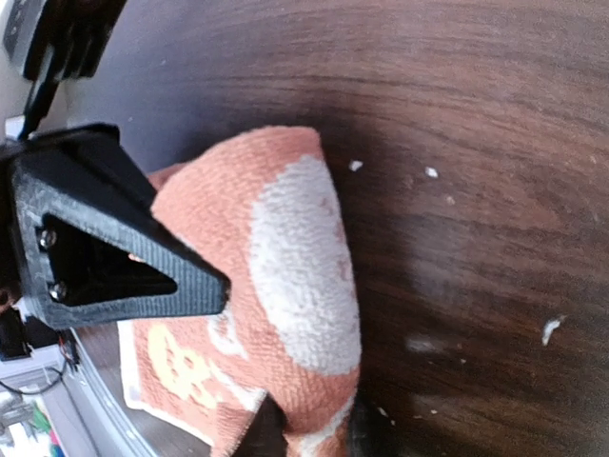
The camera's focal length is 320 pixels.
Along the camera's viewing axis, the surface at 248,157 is 2.9 inches out.
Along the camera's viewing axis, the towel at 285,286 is 2.9 inches out.
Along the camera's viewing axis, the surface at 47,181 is 2.8 inches out.
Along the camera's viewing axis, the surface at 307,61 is 3.7 inches out.
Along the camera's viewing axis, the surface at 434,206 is 3.0 inches out.
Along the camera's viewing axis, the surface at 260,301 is 3.0 inches out.
